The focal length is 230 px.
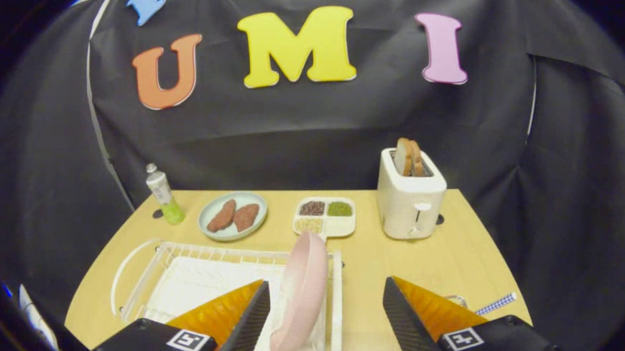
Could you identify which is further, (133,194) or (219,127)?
(133,194)

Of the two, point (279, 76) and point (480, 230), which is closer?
point (480, 230)

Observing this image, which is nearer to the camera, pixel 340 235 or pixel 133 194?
pixel 340 235

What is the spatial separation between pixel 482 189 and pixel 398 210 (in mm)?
615

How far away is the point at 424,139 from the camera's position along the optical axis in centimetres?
71.1

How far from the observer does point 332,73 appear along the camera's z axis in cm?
62.6

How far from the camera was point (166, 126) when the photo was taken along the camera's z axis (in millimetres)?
709

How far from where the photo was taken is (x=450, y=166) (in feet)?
2.465

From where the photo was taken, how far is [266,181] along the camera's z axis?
0.817m

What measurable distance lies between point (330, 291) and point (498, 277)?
378 millimetres

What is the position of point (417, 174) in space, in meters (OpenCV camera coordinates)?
(0.232, -0.007, 0.477)

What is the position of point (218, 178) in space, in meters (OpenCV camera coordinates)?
(-0.354, 0.007, 0.818)

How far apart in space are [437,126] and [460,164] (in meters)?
0.200

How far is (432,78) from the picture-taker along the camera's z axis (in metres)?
0.598

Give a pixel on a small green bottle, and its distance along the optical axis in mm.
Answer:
(164,196), 547 mm

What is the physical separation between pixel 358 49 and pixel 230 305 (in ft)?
2.374

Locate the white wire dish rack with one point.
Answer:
(177, 273)

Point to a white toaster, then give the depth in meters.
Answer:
(410, 202), 0.445 meters

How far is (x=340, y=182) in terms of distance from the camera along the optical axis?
80.7 cm

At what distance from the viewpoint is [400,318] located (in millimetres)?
91

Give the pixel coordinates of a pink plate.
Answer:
(300, 292)
